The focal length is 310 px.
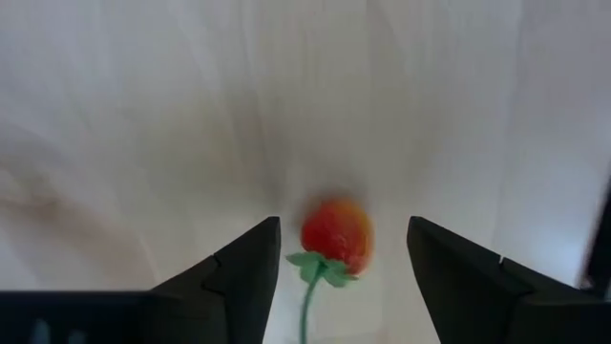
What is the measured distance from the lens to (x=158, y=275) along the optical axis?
0.132m

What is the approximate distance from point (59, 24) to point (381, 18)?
97 millimetres

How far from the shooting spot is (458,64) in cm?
10.4

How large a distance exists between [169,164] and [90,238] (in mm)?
48

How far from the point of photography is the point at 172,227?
12.3 centimetres

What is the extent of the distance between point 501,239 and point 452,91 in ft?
0.246

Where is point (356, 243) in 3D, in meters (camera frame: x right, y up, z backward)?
(0.017, -0.024, -0.110)

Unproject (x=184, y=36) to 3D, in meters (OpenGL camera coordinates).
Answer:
(-0.038, 0.043, -0.095)

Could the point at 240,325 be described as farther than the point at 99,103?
No

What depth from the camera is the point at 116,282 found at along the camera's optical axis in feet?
0.434

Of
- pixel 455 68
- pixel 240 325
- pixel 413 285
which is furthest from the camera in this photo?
pixel 455 68

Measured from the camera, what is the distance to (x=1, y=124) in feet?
0.335

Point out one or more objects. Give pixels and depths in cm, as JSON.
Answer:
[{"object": "red berry", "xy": [336, 234], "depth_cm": 10.8}]

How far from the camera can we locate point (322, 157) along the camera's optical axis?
115 mm

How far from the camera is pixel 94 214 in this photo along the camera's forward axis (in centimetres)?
11.9

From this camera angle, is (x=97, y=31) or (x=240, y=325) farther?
(x=97, y=31)

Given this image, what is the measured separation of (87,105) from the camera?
0.102 metres
